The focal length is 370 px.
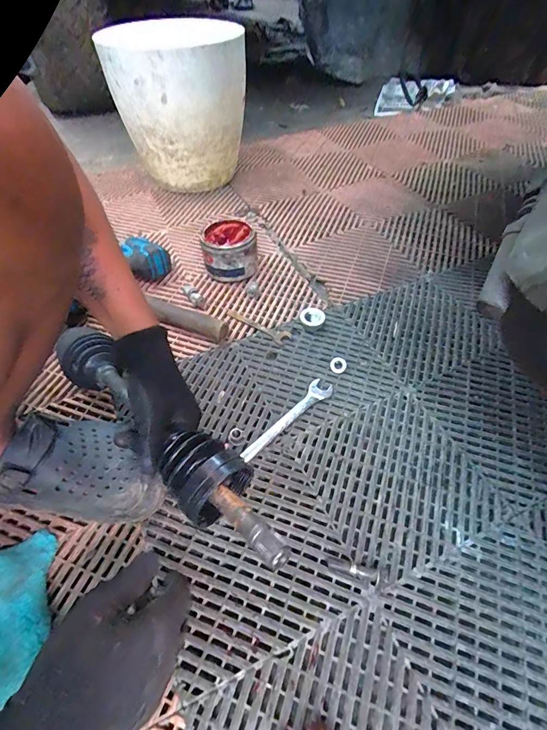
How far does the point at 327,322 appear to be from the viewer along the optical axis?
2.101 ft

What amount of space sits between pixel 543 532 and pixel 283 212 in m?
0.742

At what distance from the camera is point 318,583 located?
1.302 ft

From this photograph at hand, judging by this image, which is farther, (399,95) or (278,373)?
(399,95)

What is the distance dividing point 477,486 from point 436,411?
0.110 meters

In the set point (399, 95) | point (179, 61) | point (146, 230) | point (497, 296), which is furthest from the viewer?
point (399, 95)

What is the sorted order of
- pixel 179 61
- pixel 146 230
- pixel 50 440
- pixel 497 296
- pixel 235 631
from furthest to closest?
pixel 146 230, pixel 179 61, pixel 50 440, pixel 235 631, pixel 497 296

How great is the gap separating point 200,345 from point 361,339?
266 millimetres

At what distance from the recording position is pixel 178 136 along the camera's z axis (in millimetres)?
809

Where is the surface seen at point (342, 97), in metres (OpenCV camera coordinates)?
(0.259, -1.001, 1.396)

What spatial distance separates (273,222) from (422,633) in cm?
78.7

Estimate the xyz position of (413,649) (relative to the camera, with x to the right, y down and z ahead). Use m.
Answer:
(0.136, 0.275, 0.362)

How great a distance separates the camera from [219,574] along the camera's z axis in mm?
405

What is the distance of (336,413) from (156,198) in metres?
0.768

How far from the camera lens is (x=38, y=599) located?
0.374 meters

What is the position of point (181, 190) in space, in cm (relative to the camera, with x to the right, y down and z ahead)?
(-23.2, -43.8, 94.0)

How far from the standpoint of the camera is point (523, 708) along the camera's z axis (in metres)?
0.332

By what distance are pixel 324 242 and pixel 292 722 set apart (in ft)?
2.445

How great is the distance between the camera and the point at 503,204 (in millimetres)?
786

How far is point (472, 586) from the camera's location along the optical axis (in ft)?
1.288

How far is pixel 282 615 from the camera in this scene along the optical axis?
37.9 centimetres

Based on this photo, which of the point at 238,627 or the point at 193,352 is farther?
the point at 193,352

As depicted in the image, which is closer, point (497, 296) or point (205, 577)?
point (497, 296)
